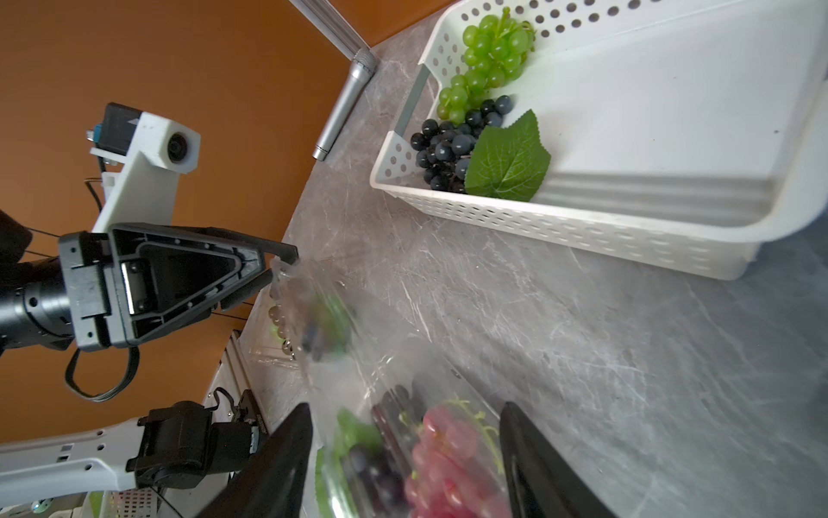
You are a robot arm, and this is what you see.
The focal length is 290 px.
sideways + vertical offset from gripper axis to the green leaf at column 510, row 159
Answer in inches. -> 3.3 inches right, then 1.8 inches up
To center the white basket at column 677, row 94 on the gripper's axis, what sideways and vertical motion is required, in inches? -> 7.9 inches right, then 3.5 inches up
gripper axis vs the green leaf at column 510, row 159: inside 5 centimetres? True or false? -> False
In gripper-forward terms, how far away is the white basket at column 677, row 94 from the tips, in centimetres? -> 18.2 centimetres
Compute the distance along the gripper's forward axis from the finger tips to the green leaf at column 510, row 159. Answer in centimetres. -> 17.9 centimetres
